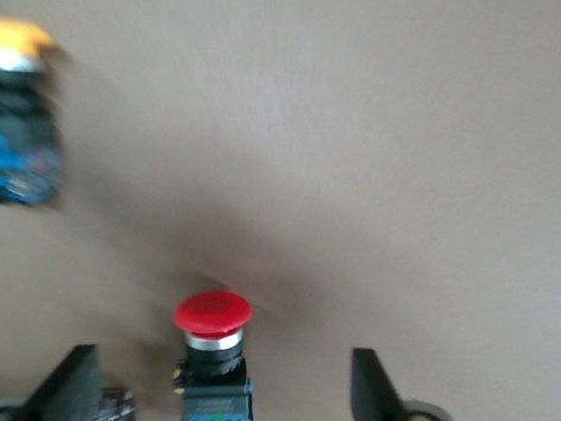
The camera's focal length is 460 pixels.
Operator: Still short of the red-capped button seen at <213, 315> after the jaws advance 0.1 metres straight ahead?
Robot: no
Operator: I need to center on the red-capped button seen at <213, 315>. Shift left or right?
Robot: left
